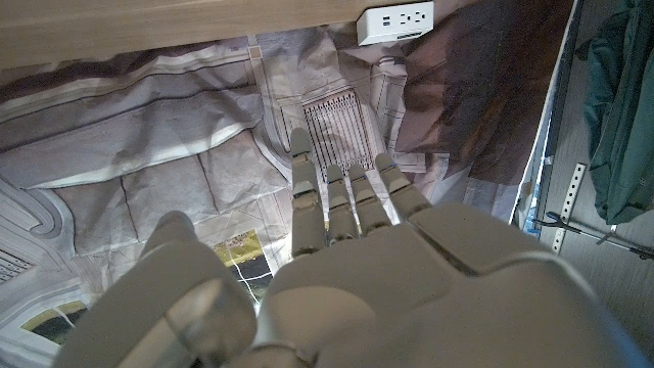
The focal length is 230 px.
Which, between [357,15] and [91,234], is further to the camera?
[91,234]

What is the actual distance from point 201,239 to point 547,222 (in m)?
1.936

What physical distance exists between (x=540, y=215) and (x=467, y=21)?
1600mm

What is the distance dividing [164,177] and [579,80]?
187.5 centimetres

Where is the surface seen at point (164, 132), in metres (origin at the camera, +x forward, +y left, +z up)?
(0.508, 0.351, 0.116)

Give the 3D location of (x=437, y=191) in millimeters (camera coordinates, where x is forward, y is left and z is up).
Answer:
(621, -314, -6)

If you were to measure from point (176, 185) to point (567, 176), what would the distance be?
6.397 feet

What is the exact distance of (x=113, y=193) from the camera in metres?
0.533

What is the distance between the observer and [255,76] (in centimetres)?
52.1

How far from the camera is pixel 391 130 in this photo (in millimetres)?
580

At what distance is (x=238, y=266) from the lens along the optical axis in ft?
1.914

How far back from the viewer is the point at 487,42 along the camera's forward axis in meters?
0.519

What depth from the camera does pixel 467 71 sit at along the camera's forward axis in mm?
553

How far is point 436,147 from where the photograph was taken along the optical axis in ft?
1.956

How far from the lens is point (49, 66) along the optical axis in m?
0.464

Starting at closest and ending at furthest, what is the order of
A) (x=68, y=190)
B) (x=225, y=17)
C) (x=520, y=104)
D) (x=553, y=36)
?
1. (x=225, y=17)
2. (x=553, y=36)
3. (x=520, y=104)
4. (x=68, y=190)

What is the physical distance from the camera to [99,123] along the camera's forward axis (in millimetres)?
485

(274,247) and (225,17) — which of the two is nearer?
(225,17)

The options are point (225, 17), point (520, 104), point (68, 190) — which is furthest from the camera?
point (68, 190)

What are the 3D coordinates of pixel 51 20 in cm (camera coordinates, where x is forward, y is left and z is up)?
(30.9, 36.4, 20.8)

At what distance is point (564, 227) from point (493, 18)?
4.892ft

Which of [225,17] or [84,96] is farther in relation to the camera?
[84,96]

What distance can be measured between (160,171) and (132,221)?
0.428ft
